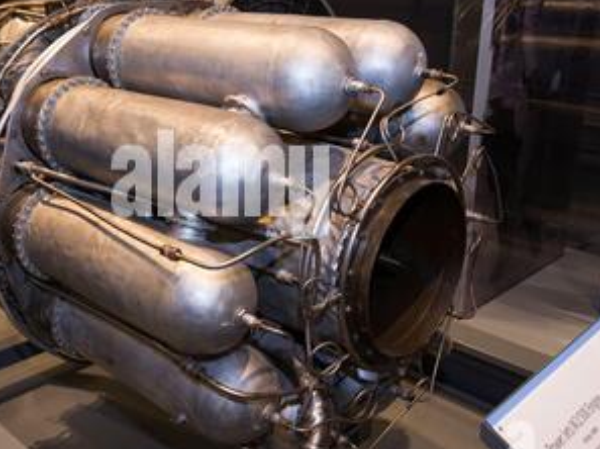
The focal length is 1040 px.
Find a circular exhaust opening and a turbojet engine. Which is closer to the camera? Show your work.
Circular exhaust opening: at (409, 270), depth ≈ 193.7 cm
Turbojet engine: at (219, 255), depth ≈ 167.4 cm
Comparison: 167.4 < 193.7
Answer: turbojet engine
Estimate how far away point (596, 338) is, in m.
1.581
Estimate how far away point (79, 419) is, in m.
2.469
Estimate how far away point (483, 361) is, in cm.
248.4
